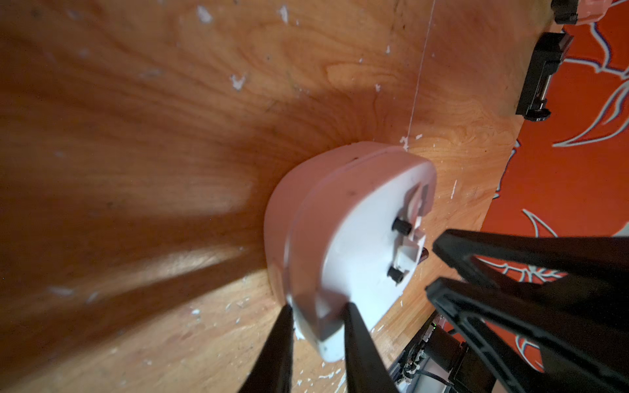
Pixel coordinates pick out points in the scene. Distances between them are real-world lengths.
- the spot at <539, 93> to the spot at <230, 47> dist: 526 mm
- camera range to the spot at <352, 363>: 71 mm
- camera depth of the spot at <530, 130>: 559 mm
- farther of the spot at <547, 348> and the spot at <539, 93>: The spot at <539, 93>
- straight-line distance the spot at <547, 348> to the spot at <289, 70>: 158 mm
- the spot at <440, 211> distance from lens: 278 mm
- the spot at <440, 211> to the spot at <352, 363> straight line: 252 mm
